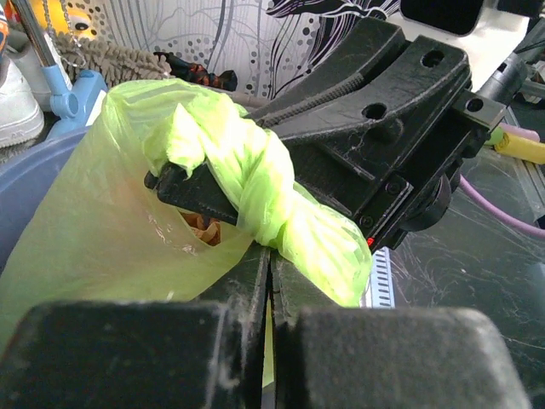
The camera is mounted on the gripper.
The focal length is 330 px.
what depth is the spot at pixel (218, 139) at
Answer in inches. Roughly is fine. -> 4
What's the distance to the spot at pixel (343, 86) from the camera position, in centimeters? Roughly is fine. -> 14
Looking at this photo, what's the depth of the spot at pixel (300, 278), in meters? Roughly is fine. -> 0.10
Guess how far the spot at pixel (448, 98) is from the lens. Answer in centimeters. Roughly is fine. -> 14
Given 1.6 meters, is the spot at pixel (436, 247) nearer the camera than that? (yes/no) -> yes
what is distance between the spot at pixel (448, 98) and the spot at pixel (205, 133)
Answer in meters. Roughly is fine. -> 0.10
